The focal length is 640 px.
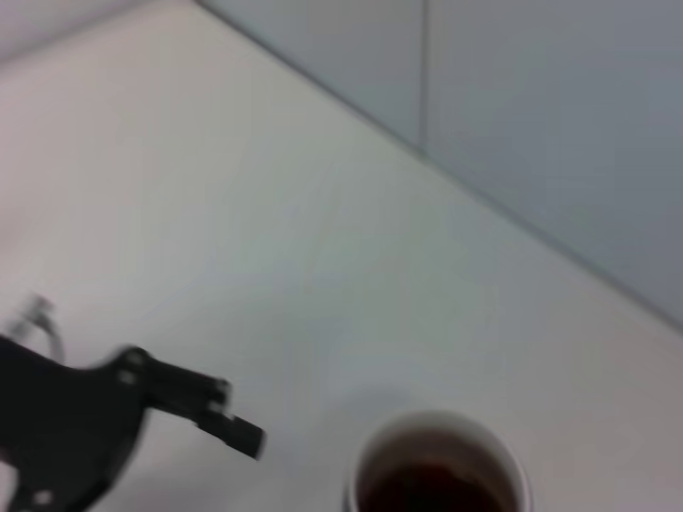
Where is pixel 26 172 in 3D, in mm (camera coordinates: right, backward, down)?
(-298, -602, -79)

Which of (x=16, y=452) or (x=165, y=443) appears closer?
(x=16, y=452)

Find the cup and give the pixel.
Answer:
[438, 469]

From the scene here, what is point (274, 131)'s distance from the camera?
628mm

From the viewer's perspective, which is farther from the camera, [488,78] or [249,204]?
[249,204]

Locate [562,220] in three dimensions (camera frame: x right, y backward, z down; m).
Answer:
(0.154, -0.466, -0.027)

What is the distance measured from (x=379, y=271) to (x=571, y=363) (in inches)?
6.03

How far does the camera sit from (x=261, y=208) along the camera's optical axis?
55.4 centimetres

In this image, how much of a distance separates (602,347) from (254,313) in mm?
245

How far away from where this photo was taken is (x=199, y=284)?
500 mm

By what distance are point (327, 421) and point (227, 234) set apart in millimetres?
195

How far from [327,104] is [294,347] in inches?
11.39

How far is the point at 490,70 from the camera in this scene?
0.44m

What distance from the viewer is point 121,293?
49.7 centimetres

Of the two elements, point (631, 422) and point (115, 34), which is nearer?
point (631, 422)

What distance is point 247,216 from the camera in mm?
549

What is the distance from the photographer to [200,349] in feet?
1.50

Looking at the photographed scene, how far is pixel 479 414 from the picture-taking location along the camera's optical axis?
0.41 metres
